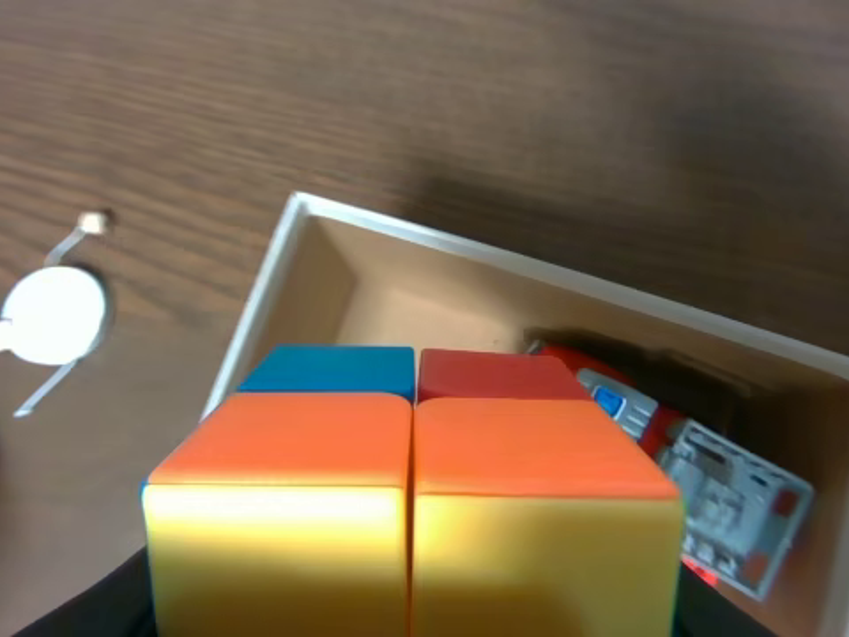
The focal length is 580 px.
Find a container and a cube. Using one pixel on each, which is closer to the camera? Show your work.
Container: at (413, 306), depth ≈ 27.7 cm
Cube: at (545, 551), depth ≈ 5.8 cm
Compare the depths: 5.8 < 27.7
Answer: cube
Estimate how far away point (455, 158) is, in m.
0.287
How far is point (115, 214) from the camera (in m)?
0.304
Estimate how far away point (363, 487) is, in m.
0.058
